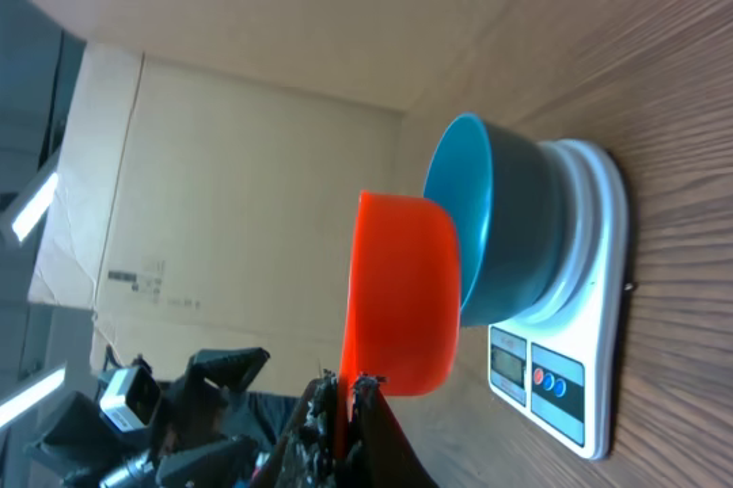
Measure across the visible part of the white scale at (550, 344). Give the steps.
True size ~ 21.8 cm
Opposite edges: (544, 430), (572, 139)
Apparent size = sqrt((572 - 544)**2 + (430 - 139)**2) = 292 px
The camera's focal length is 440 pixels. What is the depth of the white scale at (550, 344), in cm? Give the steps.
Depth = focal length * true size / apparent size = 440 * 21.8 / 292 = 32.8 cm
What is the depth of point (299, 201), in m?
1.128
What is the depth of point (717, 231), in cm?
23.0
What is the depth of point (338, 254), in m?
1.153
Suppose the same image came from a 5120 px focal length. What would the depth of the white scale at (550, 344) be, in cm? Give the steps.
Depth = focal length * true size / apparent size = 5120 * 21.8 / 292 = 382.2 cm
